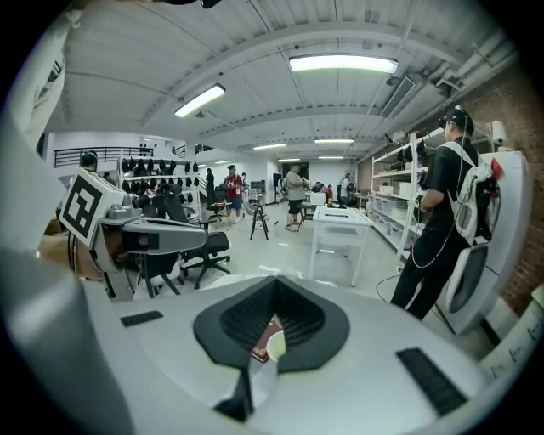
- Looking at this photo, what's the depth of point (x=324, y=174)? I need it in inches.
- 191.6 inches.
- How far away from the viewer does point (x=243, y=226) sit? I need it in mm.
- 3333 millimeters.
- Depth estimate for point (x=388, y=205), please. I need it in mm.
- 2044 millimeters.
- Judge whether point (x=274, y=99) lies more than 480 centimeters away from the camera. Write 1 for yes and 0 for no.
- 0
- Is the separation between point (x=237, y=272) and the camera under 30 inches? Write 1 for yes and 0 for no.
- 0
